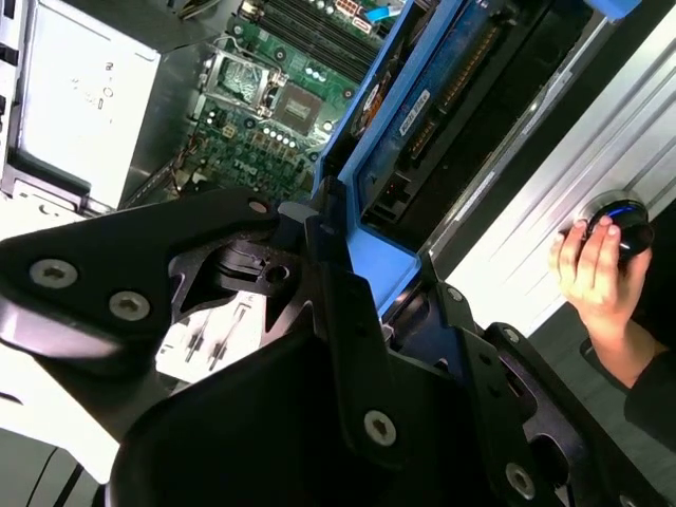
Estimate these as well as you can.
* **range the surface at (225,408) to the dark round knob at (625,224):** 51.3 cm
* **greater camera distance (the surface at (599,131), the surface at (238,220)):** the surface at (599,131)
* **the surface at (56,260) camera depth:** 6.8 cm
* **farther of the surface at (225,408) and the dark round knob at (625,224):** the dark round knob at (625,224)
* **the surface at (144,248) depth from viewpoint:** 7.9 cm
